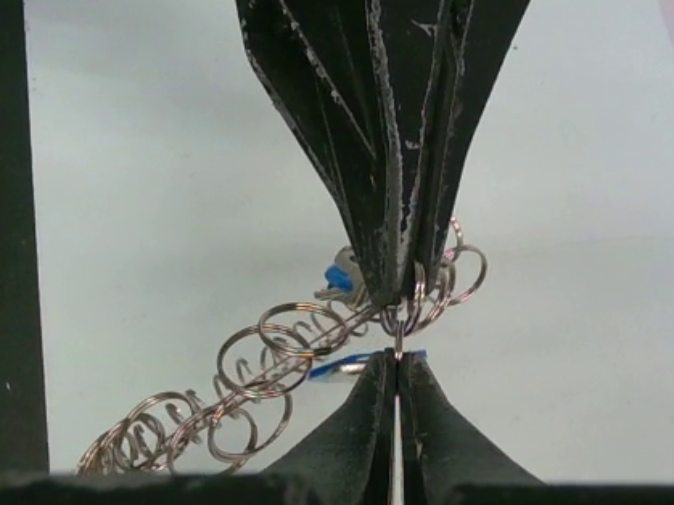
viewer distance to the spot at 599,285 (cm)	57
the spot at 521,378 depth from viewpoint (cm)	51
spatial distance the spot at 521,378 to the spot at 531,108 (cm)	27
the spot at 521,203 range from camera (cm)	57
